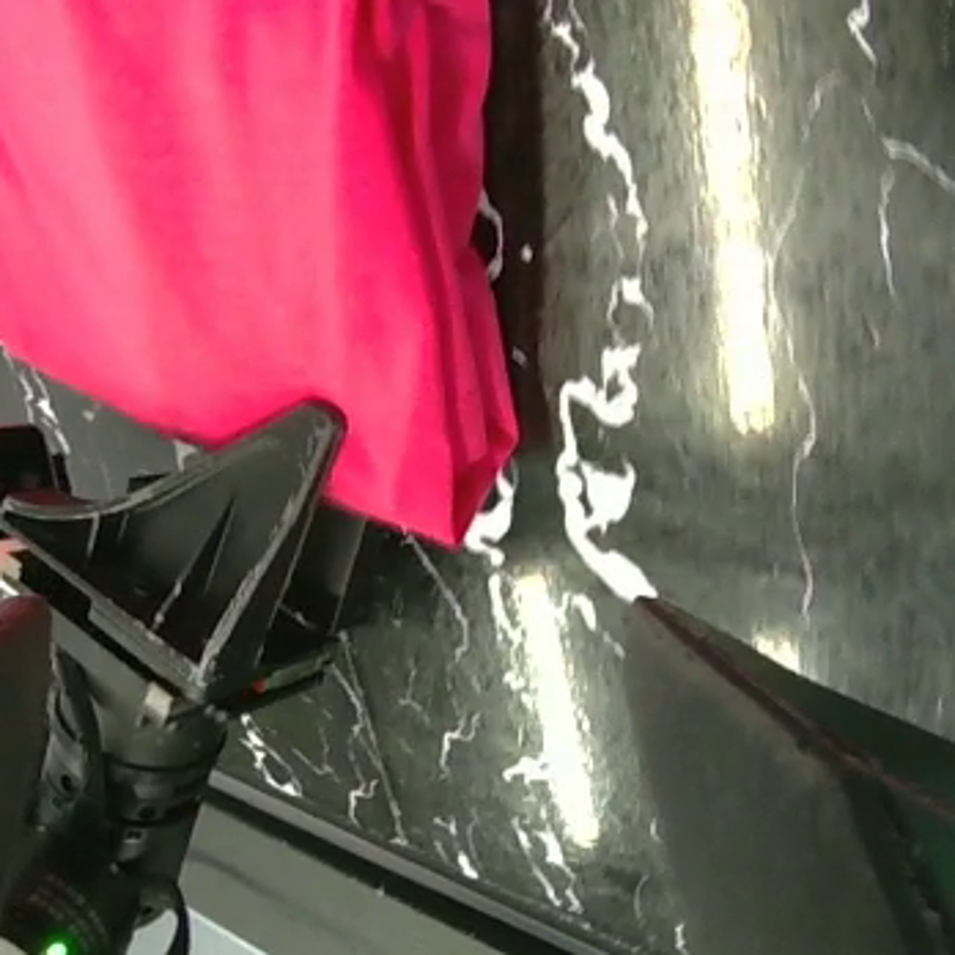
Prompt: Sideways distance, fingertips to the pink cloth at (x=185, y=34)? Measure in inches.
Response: 1.4 to the left

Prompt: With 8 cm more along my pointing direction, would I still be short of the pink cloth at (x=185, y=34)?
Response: yes

